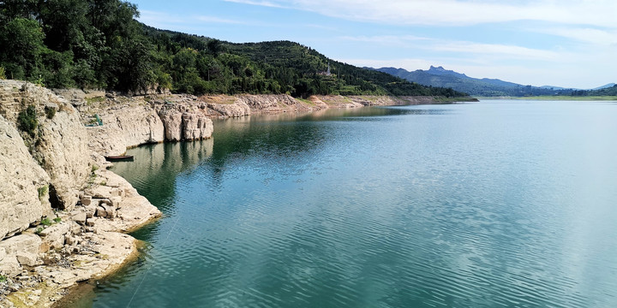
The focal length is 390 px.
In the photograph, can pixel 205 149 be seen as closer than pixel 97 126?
No

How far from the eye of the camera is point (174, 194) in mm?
32906

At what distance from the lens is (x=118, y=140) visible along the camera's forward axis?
48.1 m

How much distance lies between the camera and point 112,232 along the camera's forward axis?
2228 cm

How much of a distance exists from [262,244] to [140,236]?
752cm

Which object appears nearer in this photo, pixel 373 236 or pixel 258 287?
pixel 258 287

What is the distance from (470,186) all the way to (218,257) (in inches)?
951

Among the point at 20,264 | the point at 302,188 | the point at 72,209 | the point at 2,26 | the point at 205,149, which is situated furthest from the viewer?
the point at 205,149

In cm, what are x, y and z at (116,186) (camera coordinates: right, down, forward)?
(-1365, 234, 2748)

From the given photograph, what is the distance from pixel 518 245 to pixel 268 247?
14.7 meters

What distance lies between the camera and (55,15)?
5494 cm

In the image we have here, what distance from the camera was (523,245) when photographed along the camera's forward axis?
74.4 ft

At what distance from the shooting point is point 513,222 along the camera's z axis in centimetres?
2631

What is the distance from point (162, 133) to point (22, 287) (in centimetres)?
4493

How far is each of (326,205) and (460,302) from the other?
14.1 metres

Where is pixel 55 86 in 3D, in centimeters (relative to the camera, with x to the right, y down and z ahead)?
(-2863, -761, 4378)

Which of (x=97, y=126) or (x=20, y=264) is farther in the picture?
(x=97, y=126)

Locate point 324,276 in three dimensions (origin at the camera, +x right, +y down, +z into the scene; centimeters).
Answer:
(77, 600, 1889)

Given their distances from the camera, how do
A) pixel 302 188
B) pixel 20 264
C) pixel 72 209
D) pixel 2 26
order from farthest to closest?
pixel 2 26 → pixel 302 188 → pixel 72 209 → pixel 20 264

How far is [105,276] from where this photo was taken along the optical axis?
18.2 m

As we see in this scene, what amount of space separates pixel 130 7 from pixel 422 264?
73418 mm

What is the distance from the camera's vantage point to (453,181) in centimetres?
3684

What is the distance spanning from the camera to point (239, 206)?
2967 cm
